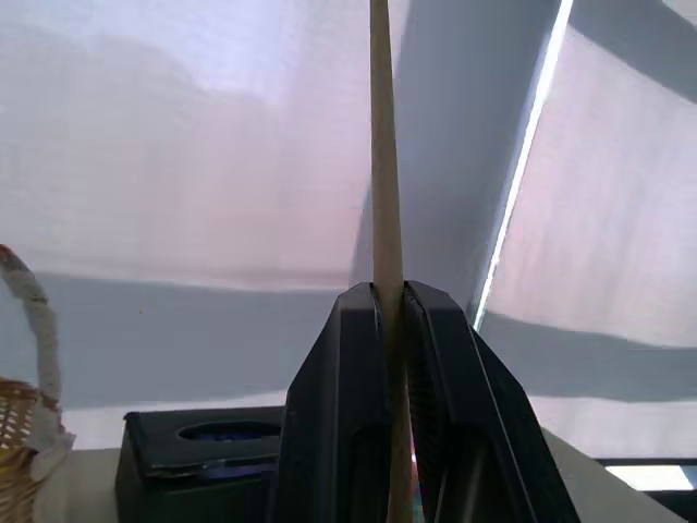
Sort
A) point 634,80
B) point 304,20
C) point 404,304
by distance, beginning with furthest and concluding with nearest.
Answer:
point 634,80, point 304,20, point 404,304

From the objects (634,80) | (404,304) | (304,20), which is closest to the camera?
(404,304)

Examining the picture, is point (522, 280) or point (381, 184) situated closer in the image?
point (381, 184)

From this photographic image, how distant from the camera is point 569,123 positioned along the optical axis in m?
0.875

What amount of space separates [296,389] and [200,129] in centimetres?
69.2

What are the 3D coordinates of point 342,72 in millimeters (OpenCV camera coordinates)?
(-10, -320, 713)

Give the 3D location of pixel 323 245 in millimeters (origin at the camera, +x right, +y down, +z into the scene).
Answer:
(-44, -35, 789)

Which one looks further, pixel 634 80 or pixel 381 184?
pixel 634 80

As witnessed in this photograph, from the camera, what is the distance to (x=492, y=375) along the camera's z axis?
6.7 centimetres

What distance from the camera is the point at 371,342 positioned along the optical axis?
0.071 meters

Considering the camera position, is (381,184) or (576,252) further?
(576,252)

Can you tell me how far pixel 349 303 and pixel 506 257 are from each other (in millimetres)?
913

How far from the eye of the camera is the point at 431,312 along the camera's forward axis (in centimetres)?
7.6

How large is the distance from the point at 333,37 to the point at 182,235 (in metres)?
0.403

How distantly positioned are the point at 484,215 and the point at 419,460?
87.0 centimetres

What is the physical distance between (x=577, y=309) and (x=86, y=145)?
105.4 cm

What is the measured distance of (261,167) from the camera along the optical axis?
0.720 meters

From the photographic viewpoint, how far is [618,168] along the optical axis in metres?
0.939

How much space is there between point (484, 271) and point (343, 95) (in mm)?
469

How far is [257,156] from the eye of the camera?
0.714 meters

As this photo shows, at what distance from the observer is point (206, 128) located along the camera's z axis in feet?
2.232

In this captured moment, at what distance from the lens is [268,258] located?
2.492ft

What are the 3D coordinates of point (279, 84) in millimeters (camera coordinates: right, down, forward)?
(-112, -293, 697)
